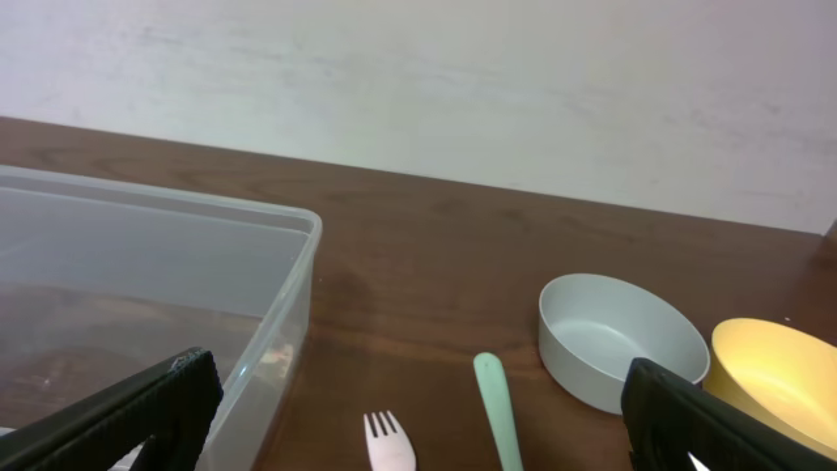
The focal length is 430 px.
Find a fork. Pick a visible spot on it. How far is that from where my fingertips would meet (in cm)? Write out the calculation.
Where the fingertips would meet: pixel (413, 390), depth ≈ 9.5 cm
Fork: pixel (387, 445), depth ≈ 24.9 cm
Forward = object depth − fingertip depth = 24.9 − 9.5 = 15.4 cm
Right of the fingertips ≈ -1.6 cm
Down from the fingertips ≈ 9.0 cm
Total distance = √(forward² + right² + down²) = √(15.4² + (-1.6)² + 9.0²) = 17.9 cm
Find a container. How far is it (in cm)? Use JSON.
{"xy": [608, 325], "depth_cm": 36.6}
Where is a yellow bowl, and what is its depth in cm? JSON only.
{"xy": [772, 377], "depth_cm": 33.3}
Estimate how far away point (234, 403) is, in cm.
17.5
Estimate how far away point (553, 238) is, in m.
0.50
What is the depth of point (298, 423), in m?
0.27
